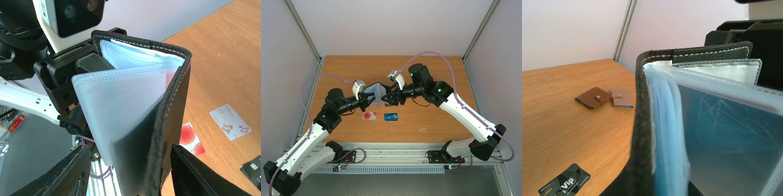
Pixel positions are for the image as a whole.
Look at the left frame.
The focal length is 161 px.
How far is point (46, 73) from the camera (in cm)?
13.3
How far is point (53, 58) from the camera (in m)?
0.14
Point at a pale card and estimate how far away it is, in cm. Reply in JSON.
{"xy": [230, 122], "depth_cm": 39.1}
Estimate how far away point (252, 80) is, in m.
0.42
